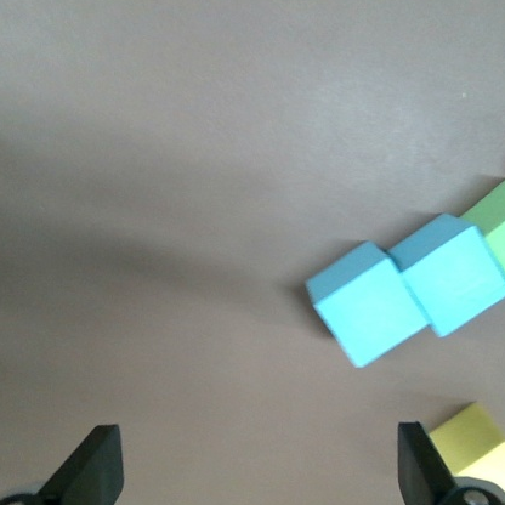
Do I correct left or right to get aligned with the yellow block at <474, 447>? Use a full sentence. Relative to my fingers, the yellow block at <474, 447> is on my right.
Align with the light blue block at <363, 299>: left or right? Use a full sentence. With respect to the fingers, the light blue block at <363, 299> is located on the right.
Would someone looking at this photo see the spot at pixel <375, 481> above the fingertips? No.
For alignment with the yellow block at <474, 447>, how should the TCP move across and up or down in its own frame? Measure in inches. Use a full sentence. The sideways and vertical offset from the gripper's axis to the yellow block at <474, 447> is 6.2 inches right and 4.5 inches down.
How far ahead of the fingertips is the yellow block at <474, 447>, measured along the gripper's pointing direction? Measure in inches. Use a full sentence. The approach-axis offset between the TCP and the yellow block at <474, 447> is 7.7 inches.
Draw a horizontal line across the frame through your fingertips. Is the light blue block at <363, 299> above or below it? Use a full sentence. In the frame, the light blue block at <363, 299> is above the fingertips.
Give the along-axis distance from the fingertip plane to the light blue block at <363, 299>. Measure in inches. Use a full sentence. In the pointing direction, the distance still to close between the jaws and the light blue block at <363, 299> is 6.4 inches.
